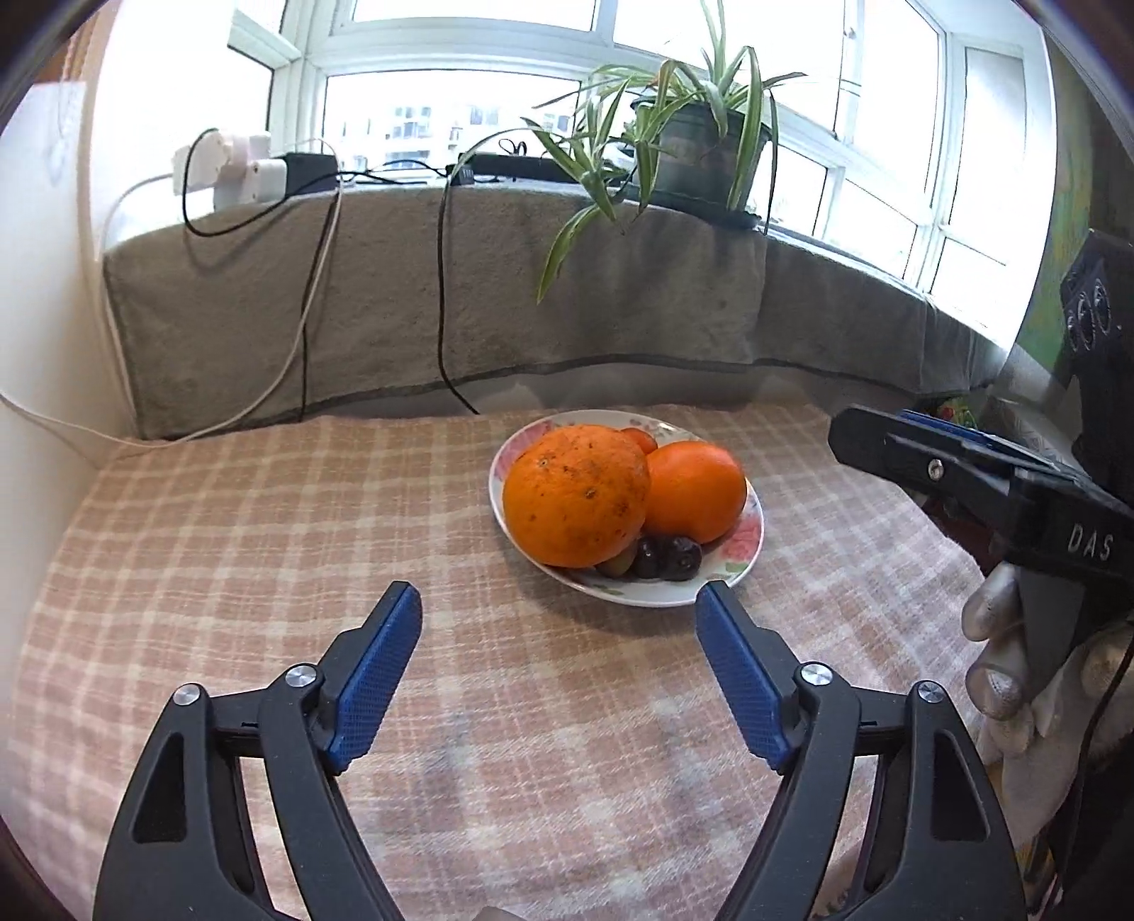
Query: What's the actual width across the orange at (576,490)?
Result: I'd say 6.8 cm.
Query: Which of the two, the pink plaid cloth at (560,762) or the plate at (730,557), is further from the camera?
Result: The plate is farther.
